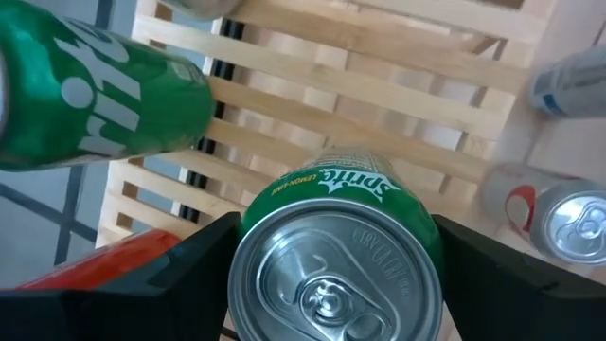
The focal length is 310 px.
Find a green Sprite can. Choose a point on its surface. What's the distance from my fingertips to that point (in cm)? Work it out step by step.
Where the fingertips would meet: pixel (334, 226), depth ≈ 11.0 cm
Green Sprite can: pixel (337, 275), depth ≈ 7.6 cm
Forward = object depth − fingertip depth = 7.6 − 11.0 = -3.4 cm
Right of the fingertips ≈ -0.2 cm
Down from the fingertips ≈ 0.6 cm
Straight-line distance = √(forward² + right² + down²) = √((-3.4)² + (-0.2)² + 0.6²) = 3.5 cm
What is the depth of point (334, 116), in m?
0.19
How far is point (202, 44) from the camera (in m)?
0.20
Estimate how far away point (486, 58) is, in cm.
17.0
